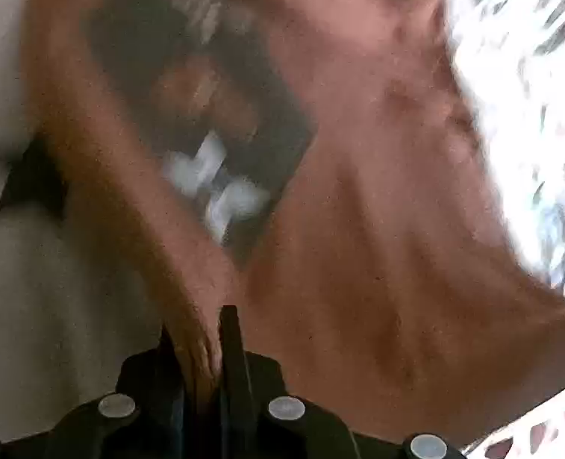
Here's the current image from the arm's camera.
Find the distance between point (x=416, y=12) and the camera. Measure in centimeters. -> 52.4 cm
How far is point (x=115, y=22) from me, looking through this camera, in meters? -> 0.241 m
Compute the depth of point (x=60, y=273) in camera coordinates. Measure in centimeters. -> 17.8 cm
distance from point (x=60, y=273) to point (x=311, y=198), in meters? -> 0.191 m
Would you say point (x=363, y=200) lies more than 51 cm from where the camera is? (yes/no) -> no
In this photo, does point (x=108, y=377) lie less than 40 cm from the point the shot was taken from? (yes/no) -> yes
